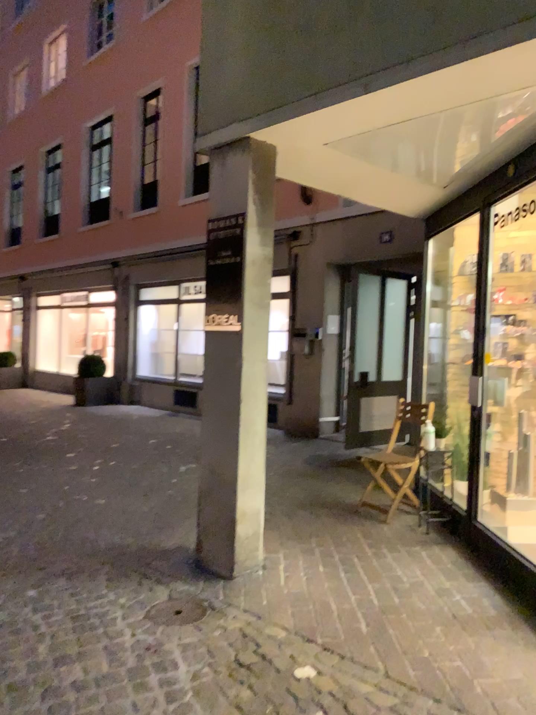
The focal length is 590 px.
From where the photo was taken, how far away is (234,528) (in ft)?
10.7

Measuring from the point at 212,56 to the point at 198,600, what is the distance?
2.94 meters

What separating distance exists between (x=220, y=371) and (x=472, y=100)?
178 cm

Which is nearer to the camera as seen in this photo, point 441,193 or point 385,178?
point 385,178

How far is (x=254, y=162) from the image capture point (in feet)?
10.6

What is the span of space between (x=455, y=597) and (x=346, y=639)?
0.78m

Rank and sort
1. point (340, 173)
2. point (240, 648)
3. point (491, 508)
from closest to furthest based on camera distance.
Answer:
point (240, 648), point (340, 173), point (491, 508)

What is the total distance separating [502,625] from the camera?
9.15 ft

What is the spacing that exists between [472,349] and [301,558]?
1718 millimetres

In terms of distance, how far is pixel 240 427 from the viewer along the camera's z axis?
3.24 meters

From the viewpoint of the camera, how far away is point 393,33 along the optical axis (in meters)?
2.47

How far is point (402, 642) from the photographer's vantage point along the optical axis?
2.62 meters

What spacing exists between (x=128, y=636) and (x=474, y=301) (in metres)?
2.79

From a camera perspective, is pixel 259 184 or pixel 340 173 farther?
pixel 340 173

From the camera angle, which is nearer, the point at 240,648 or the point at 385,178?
the point at 240,648

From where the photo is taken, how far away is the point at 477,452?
3824 millimetres

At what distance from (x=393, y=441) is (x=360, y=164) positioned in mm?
2327

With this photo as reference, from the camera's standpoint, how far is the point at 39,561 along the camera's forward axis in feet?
11.7

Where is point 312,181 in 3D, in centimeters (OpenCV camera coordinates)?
(30, -110, 389)

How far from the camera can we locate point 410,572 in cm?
342

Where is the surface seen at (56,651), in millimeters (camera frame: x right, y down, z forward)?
(-890, 1269, 2506)

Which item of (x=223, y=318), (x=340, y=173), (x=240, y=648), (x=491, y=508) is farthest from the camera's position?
(x=491, y=508)

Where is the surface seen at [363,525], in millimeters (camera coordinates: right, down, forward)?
(698, 1275, 4320)
